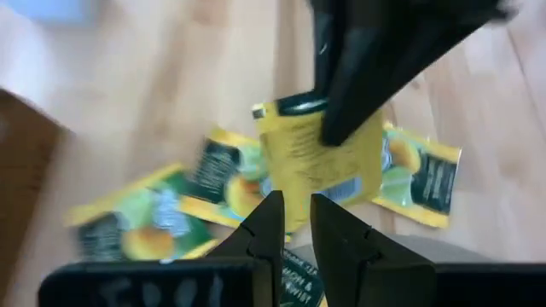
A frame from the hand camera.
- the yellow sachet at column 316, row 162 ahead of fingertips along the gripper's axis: 3.6 centimetres
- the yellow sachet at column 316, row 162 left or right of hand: right
